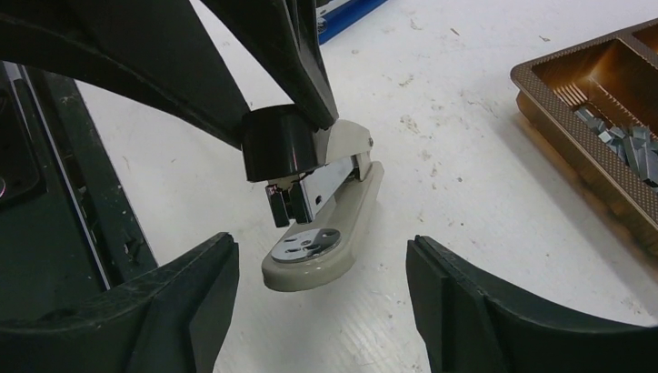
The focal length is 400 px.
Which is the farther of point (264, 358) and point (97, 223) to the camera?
point (97, 223)

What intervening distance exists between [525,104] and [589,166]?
2.78 inches

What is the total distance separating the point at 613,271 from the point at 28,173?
43.4cm

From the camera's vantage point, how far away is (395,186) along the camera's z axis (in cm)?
30.4

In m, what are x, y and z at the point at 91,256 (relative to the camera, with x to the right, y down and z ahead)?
(-0.165, 0.048, 0.271)

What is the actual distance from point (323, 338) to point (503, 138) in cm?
22.1

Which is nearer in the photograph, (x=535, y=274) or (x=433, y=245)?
(x=433, y=245)

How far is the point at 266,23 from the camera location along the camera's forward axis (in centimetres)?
9.9

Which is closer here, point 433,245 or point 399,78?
point 433,245

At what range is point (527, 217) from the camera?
29.2 centimetres

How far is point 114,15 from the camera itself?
0.090 metres

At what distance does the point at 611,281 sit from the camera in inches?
10.47

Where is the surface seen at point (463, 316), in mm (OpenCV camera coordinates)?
(31, 30, 90)

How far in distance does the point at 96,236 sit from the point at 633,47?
448 millimetres

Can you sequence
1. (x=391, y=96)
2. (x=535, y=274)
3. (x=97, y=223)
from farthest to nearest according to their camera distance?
(x=391, y=96), (x=97, y=223), (x=535, y=274)

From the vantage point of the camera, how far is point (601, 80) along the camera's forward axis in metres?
0.356

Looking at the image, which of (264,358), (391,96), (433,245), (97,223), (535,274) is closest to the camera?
(433,245)

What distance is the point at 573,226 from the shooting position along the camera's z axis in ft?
0.947

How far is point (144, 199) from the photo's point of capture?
0.965ft

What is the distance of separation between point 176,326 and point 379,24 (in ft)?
1.280

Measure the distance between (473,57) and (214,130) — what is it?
0.327 m

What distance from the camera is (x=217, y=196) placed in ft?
0.972

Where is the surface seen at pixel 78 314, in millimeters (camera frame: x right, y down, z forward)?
(-47, 24, 74)
